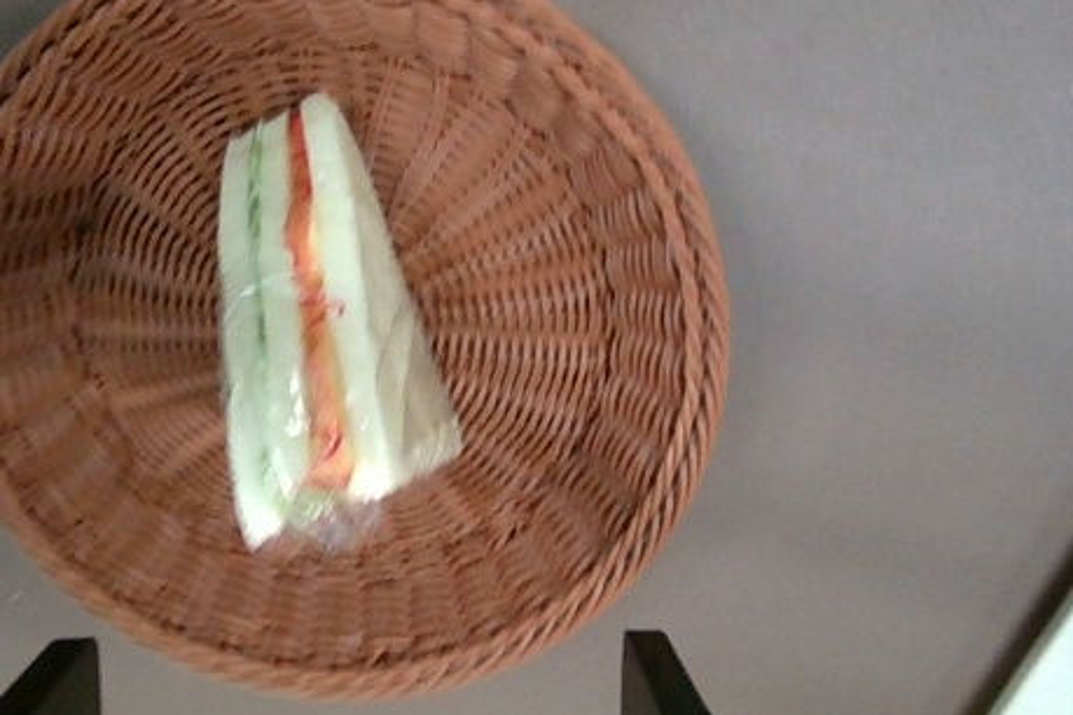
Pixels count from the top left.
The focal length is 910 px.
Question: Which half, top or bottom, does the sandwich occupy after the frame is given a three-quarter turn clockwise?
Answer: bottom

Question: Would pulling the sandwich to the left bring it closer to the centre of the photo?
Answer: no

